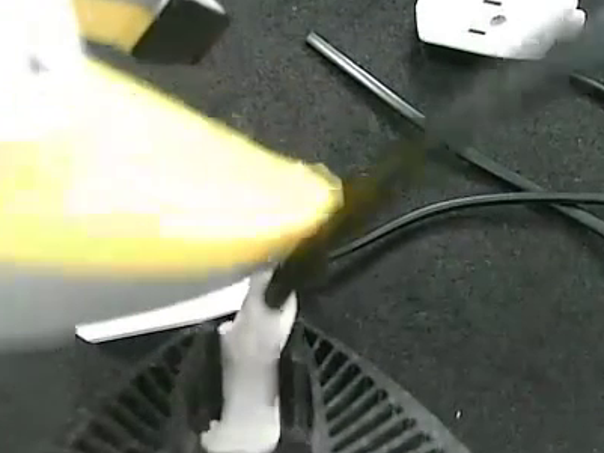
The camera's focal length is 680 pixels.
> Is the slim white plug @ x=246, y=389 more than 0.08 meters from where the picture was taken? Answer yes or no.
yes
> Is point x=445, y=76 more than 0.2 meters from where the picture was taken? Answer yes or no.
yes
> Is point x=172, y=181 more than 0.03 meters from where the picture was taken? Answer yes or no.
yes
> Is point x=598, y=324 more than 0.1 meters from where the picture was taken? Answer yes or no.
yes
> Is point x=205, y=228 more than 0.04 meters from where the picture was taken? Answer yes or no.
yes
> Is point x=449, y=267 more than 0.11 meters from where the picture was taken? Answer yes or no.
yes
